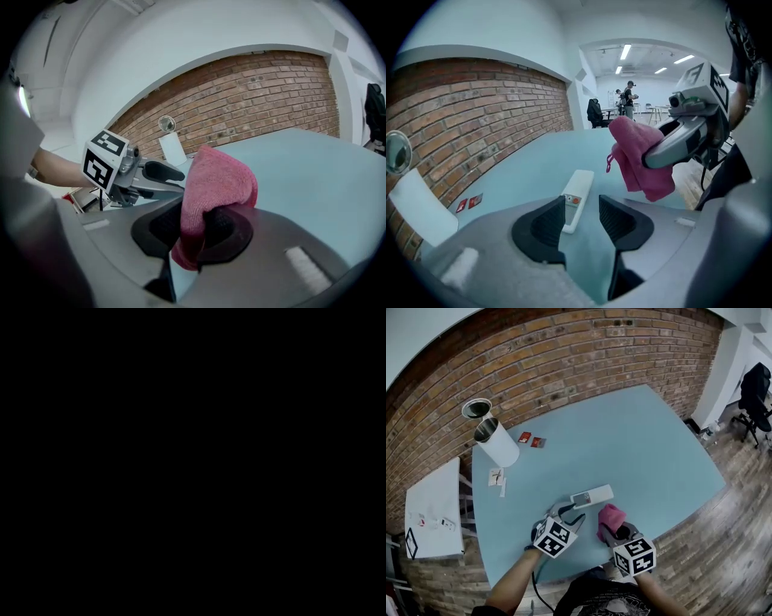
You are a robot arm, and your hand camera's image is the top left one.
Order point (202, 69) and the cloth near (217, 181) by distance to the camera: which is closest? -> It looks like the cloth near (217, 181) is nearer.
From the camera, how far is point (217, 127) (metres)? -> Its depth is about 0.692 metres.
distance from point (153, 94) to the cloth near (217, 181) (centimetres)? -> approx 96.3 centimetres
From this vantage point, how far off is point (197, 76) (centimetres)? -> I'd estimate 60.4 centimetres.
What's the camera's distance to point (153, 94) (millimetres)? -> It's 737 millimetres away.
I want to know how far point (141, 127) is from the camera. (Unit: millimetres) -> Close to 881 millimetres.
